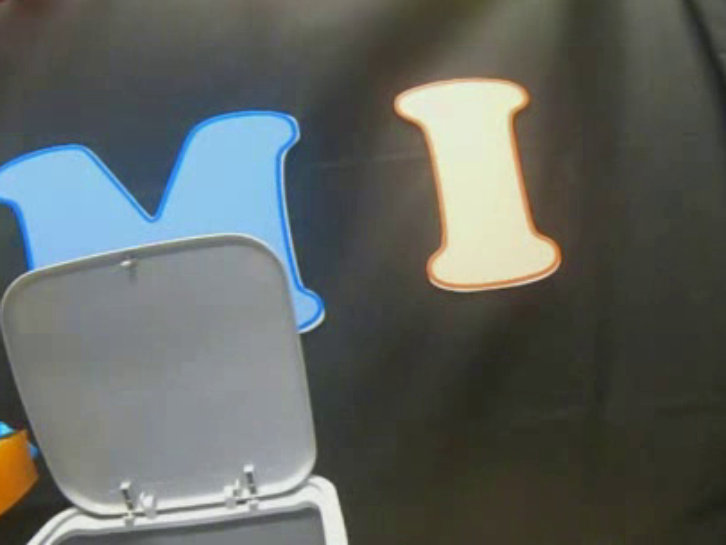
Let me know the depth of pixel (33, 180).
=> 58.6 centimetres.
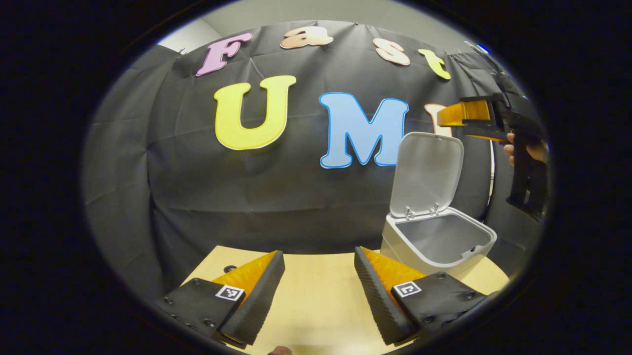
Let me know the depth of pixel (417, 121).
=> 55.9 centimetres.
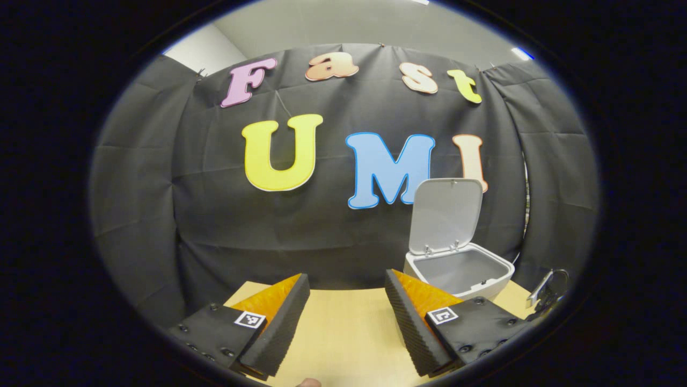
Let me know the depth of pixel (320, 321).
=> 42.3 centimetres.
